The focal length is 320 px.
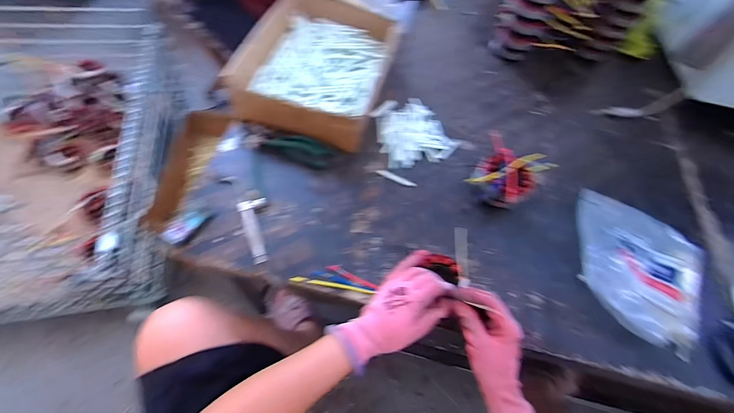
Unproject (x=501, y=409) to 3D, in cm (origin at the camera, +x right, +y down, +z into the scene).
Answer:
(15.4, 23.3, 37.1)

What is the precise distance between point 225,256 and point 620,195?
76.2 centimetres

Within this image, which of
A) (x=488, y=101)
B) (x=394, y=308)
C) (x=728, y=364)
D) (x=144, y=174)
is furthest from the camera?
(x=144, y=174)

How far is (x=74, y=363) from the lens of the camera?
0.91m

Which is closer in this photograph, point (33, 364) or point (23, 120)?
point (33, 364)

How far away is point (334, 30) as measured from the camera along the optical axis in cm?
70.5

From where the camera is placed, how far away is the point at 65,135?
985 mm

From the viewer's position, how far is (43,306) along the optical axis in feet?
2.54

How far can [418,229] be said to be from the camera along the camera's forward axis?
1.777 feet

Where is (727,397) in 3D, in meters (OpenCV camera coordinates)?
(0.509, 0.269, 0.457)

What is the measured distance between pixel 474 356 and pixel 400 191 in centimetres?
28.4

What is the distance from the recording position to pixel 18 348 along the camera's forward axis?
2.891 ft

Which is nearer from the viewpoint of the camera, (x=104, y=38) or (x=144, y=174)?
(x=144, y=174)

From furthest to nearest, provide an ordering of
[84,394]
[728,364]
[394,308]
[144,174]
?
1. [84,394]
2. [144,174]
3. [728,364]
4. [394,308]

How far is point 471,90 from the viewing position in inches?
28.42

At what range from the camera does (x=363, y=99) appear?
2.072 feet

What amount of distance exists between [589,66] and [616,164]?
1.165ft

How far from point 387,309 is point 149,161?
30.12 inches

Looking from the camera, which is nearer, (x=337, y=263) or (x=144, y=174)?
(x=337, y=263)

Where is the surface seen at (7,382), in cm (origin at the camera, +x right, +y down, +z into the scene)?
(-95.3, 46.6, 85.7)

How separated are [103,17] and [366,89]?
3.007 feet

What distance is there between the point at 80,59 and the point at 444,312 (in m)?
1.29

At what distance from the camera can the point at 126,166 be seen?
0.75 metres
